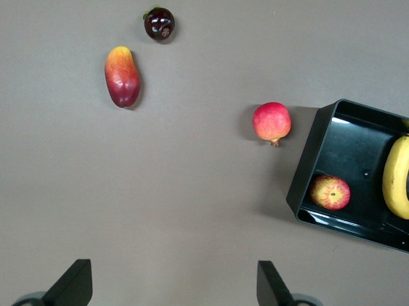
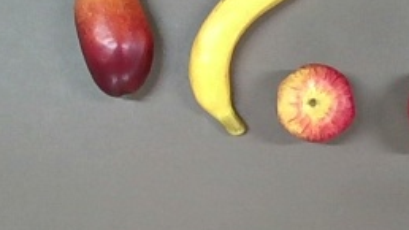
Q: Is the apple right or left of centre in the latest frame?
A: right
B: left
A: A
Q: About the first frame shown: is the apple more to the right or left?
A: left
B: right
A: B
